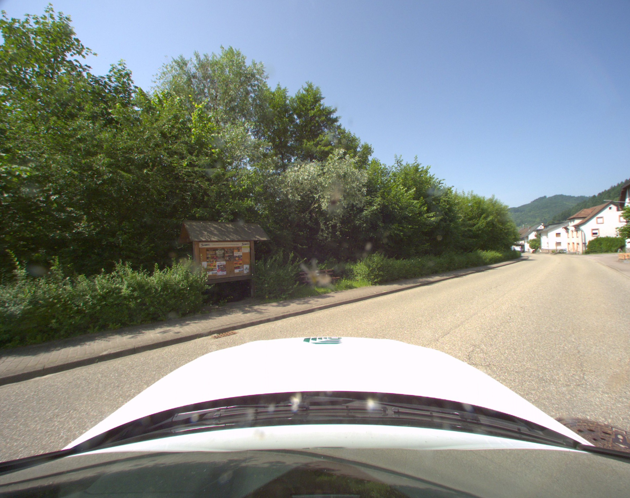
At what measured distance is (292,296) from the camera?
8307mm

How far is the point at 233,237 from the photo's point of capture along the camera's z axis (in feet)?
24.5

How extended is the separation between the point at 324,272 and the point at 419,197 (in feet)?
32.7

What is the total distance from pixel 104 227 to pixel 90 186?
1788 millimetres

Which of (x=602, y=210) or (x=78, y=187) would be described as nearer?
(x=78, y=187)

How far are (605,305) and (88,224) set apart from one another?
14.3 meters

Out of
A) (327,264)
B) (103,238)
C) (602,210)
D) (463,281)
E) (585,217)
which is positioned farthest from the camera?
(585,217)

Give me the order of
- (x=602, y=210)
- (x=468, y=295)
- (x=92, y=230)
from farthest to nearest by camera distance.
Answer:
(x=602, y=210), (x=468, y=295), (x=92, y=230)

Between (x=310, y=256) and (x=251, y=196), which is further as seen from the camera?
(x=310, y=256)

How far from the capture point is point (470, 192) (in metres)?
32.8

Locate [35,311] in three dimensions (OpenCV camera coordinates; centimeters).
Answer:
(-516, 114, 429)

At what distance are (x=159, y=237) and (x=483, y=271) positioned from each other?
21.9 meters

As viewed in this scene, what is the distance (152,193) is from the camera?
7340 millimetres

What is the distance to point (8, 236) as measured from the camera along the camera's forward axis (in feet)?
17.6

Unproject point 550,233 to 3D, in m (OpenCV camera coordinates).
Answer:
(76.58, -4.77, 78.04)

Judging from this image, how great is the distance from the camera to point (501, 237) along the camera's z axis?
120ft

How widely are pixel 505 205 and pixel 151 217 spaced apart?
41394mm

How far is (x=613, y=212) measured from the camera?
54.0 meters

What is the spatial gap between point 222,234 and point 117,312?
3.22 meters

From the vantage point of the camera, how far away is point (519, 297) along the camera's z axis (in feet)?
25.3

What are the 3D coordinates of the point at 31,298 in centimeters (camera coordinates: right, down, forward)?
(-518, 90, 424)

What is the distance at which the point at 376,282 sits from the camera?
11516 mm

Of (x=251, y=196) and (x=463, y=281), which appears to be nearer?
(x=251, y=196)
